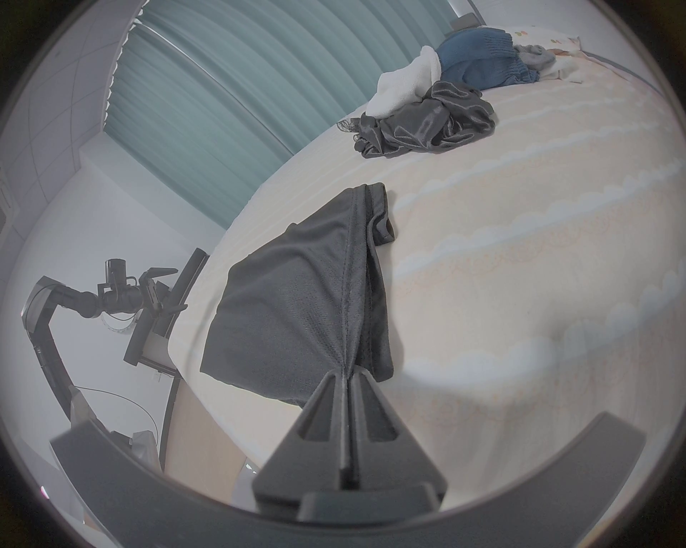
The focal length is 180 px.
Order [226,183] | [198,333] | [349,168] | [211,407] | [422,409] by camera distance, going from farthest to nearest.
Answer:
[226,183] > [198,333] > [349,168] > [211,407] > [422,409]

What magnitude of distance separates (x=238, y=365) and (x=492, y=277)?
23.3 cm

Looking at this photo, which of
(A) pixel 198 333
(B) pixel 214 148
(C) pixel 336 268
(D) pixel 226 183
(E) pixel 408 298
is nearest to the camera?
(E) pixel 408 298

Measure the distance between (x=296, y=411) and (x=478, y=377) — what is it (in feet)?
0.393

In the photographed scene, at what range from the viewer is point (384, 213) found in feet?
0.527

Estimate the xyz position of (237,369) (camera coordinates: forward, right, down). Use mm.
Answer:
(167, -111, 100)

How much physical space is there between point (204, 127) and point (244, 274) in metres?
2.036

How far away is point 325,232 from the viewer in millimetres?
180

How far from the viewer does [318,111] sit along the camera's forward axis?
1.147m

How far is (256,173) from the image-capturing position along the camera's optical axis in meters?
1.649

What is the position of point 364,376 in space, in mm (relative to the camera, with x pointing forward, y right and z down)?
(77, 10, 46)

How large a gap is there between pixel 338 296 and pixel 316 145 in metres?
0.990

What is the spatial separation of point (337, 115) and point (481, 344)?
168.4 centimetres

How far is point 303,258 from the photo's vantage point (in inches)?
6.99

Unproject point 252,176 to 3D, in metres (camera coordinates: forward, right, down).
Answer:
(1.690, -0.951, -1.028)

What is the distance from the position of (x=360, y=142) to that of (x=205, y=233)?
2690 mm

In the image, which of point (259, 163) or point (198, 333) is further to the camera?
point (259, 163)

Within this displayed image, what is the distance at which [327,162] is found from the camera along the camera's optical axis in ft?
1.452

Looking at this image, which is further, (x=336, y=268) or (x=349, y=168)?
(x=349, y=168)

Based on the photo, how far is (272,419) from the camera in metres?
0.125

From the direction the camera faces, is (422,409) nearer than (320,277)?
Yes

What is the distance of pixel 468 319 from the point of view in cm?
8.6

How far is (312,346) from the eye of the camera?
122 millimetres
